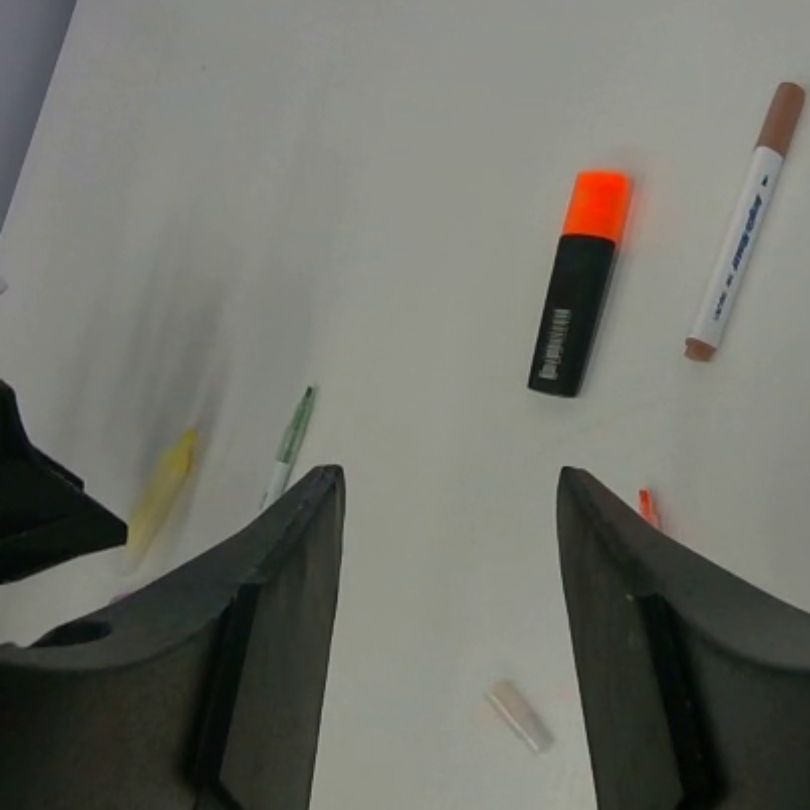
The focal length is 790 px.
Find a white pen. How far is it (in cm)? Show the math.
Pixel: (786, 105)
Edge pixels: (697, 358), (794, 85)
Size in pixels = sqrt((794 - 697)**2 + (358 - 85)**2) = 290 px
True size ~ 12.1 cm
Depth = focal length * true size / size in pixels = 790 * 12.1 / 290 = 33.0 cm
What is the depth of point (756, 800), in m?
0.058
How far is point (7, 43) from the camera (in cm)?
76.8
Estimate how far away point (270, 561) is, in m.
0.097
